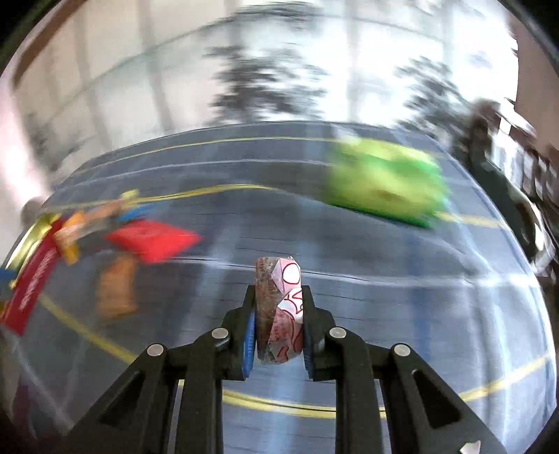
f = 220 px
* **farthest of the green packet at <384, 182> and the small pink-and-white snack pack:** green packet
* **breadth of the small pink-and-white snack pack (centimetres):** 2.1
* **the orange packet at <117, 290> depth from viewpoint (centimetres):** 18.4
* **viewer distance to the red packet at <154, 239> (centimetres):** 21.4
